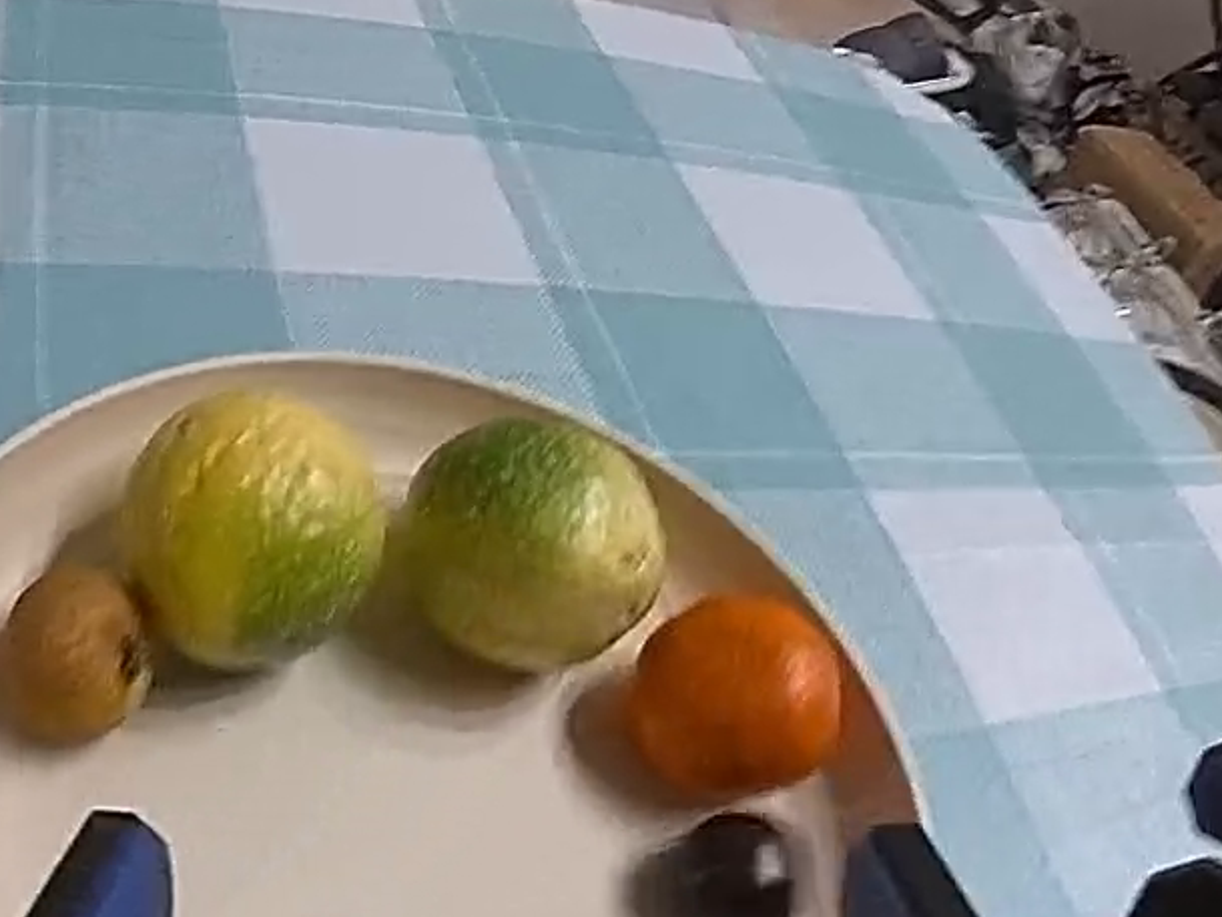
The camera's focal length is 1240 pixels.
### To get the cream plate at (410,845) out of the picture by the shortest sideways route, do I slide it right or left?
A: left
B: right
A

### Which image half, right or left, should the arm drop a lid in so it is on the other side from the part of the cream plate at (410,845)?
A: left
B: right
B

